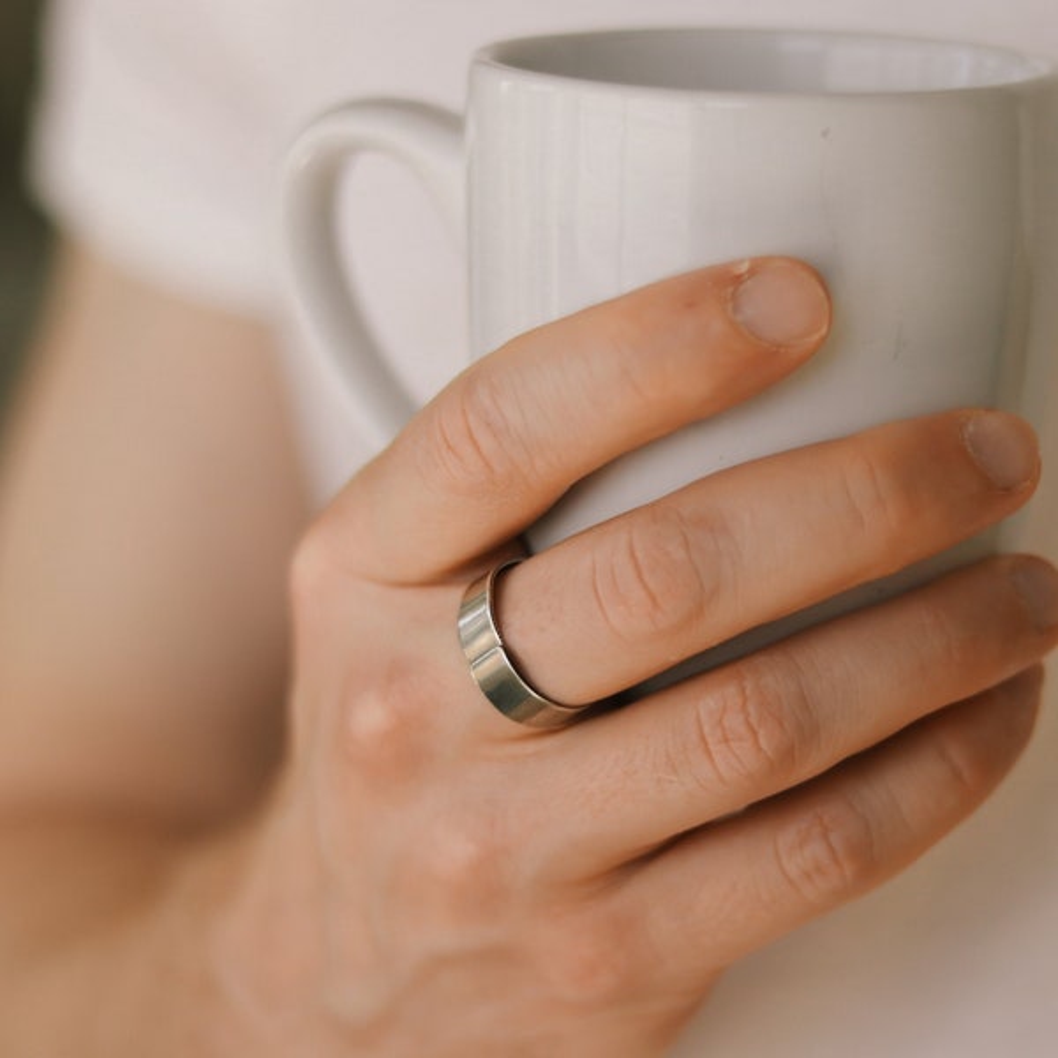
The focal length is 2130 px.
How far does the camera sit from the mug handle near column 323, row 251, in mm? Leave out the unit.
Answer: 350
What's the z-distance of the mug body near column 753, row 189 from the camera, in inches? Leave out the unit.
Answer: 10.4
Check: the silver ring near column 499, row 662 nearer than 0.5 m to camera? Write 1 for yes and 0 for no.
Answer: 1
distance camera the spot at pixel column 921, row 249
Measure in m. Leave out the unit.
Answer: 0.268
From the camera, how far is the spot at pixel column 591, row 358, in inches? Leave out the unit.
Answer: 11.0
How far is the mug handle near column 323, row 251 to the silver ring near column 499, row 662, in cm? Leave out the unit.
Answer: 8.4
